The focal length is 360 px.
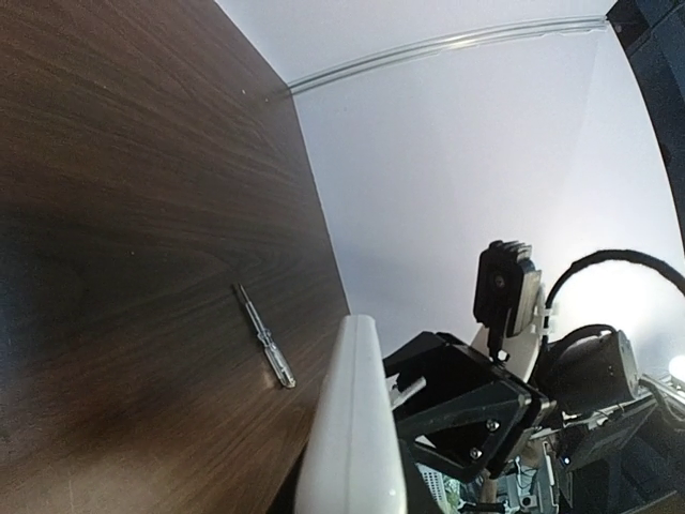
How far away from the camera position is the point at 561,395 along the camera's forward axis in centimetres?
22.8

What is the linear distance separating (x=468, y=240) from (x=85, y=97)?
30.60 inches

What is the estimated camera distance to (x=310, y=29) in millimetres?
626

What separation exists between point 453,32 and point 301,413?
90.0cm

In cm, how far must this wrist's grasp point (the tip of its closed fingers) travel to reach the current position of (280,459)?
27.8

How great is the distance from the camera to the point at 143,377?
19.3 centimetres

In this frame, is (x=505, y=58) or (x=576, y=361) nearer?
(x=576, y=361)

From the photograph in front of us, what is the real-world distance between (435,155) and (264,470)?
748 mm

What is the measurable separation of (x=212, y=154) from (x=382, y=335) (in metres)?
0.60

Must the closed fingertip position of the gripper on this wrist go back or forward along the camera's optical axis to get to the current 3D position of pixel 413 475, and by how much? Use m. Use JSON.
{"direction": "back", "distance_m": 0.022}

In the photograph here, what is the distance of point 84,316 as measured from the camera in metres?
0.16

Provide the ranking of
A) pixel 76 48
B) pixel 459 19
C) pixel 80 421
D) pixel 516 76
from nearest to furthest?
1. pixel 80 421
2. pixel 76 48
3. pixel 459 19
4. pixel 516 76

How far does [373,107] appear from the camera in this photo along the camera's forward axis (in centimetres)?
83.5

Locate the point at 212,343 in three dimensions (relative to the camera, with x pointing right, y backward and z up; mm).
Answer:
(-115, -278, -63)

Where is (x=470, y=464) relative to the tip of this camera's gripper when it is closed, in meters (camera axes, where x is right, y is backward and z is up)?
(0.068, -0.088, -0.062)

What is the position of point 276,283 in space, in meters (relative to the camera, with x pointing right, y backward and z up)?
(-0.096, -0.451, -0.021)

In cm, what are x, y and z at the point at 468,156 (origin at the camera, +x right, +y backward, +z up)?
(27.8, -80.4, 26.3)

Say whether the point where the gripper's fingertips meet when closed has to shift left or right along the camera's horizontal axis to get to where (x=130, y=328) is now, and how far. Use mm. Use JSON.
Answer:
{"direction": "left", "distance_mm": 139}

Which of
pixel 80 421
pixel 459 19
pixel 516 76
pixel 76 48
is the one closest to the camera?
pixel 80 421

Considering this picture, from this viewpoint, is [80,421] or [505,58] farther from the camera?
[505,58]

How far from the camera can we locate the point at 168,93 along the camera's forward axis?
28.8 cm

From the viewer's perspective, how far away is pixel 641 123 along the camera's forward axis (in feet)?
2.36

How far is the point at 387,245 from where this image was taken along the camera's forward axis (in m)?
0.84

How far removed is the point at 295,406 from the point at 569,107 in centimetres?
92.8

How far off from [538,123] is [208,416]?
91.6 centimetres

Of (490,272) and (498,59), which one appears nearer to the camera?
(490,272)

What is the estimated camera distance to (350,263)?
848 mm
